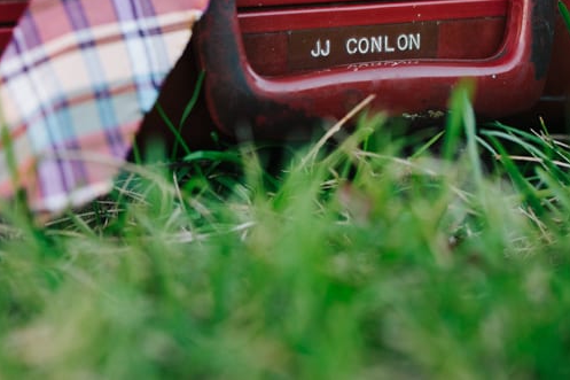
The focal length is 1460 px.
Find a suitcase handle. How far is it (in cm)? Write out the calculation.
Pixel: (388, 82)
Edges: (205, 95), (553, 37)
Size in pixels = √((553 − 205)² + (95 − 37)²) = 353 px
True size ≈ 12.3 cm
Depth = focal length × true size / size in pixels = 1460 × 12.3 / 353 = 50.9 cm
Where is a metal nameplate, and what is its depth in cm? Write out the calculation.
Pixel: (360, 45)
Edges: (287, 51), (436, 38)
Size in pixels = √((436 − 287)² + (51 − 38)²) = 150 px
True size ≈ 5.4 cm
Depth = focal length × true size / size in pixels = 1460 × 5.4 / 150 = 52.6 cm
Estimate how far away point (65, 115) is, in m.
0.47
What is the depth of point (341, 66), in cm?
52.2
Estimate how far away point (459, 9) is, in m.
0.53
